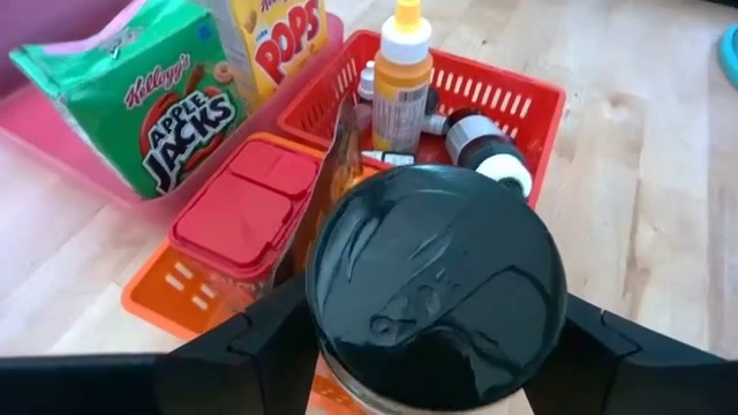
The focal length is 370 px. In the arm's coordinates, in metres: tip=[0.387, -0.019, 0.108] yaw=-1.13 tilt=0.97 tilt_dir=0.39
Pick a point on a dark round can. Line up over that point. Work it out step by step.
Dark round can: pixel (436, 283)
Spot straight below the gripper: (406, 276)
Offset right in the image ≈ 0.000 m
Offset up in the image ≈ -0.017 m
Image right, in the arm's axes = (cos(yaw), sin(yaw)) = (cos(-1.13), sin(-1.13)) = (0.427, -0.904)
Image up, in the arm's axes = (-sin(yaw), cos(yaw)) = (0.904, 0.427)
Move = offset right × image right + offset up × image up = 0.000 × (0.427, -0.904) + (-0.017) × (0.904, 0.427) = (-0.015, -0.007) m
New position = tip + move = (0.387, -0.019) + (-0.015, -0.007) = (0.372, -0.026) m
Length of the move = √((-0.015)² + (-0.007)²) = 0.017 m
Already lined up (within 0.02 m)? 0.017 < 0.02, so yes
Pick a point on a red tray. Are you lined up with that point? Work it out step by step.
Red tray: pixel (519, 110)
Spot straight below the gripper: (406, 276)
Offset right in the image ≈ 0.097 m
Offset up in the image ≈ 0.159 m
Image right, in the arm's axes = (cos(yaw), sin(yaw)) = (cos(-1.13), sin(-1.13)) = (0.427, -0.904)
Image up, in the arm's axes = (-sin(yaw), cos(yaw)) = (0.904, 0.427)
Move = offset right × image right + offset up × image up = 0.097 × (0.427, -0.904) + 0.159 × (0.904, 0.427) = (0.185, -0.020) m
New position = tip + move = (0.387, -0.019) + (0.185, -0.020) = (0.572, -0.039) m
Length of the move = √(0.185² + (-0.020)²) = 0.186 m
Lined up (within 0.02 m)? 0.186 ≥ 0.02, so no
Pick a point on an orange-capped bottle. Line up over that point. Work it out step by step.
Orange-capped bottle: pixel (400, 75)
Spot straight below the gripper: (406, 276)
Offset right in the image ≈ 0.008 m
Offset up in the image ≈ 0.137 m
Image right, in the arm's axes = (cos(yaw), sin(yaw)) = (cos(-1.13), sin(-1.13)) = (0.427, -0.904)
Image up, in the arm's axes = (-sin(yaw), cos(yaw)) = (0.904, 0.427)
Move = offset right × image right + offset up × image up = 0.008 × (0.427, -0.904) + 0.137 × (0.904, 0.427) = (0.127, 0.051) m
New position = tip + move = (0.387, -0.019) + (0.127, 0.051) = (0.514, 0.032) m
Length of the move = √(0.127² + 0.051²) = 0.137 m
Already lined up (within 0.02 m)? 0.137 ≥ 0.02, so no
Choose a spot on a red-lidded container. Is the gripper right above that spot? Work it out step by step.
Red-lidded container: pixel (248, 213)
Spot straight below the gripper: (406, 276)
Offset right in the image ≈ -0.058 m
Offset up in the image ≈ 0.038 m
Image right, in the arm's axes = (cos(yaw), sin(yaw)) = (cos(-1.13), sin(-1.13)) = (0.427, -0.904)
Image up, in the arm's axes = (-sin(yaw), cos(yaw)) = (0.904, 0.427)
Move = offset right × image right + offset up × image up = -0.058 × (0.427, -0.904) + 0.038 × (0.904, 0.427) = (0.010, 0.069) m
New position = tip + move = (0.387, -0.019) + (0.010, 0.069) = (0.397, 0.050) m
Length of the move = √(0.010² + 0.069²) = 0.070 m
Lined up (within 0.02 m)? 0.070 ≥ 0.02, so no
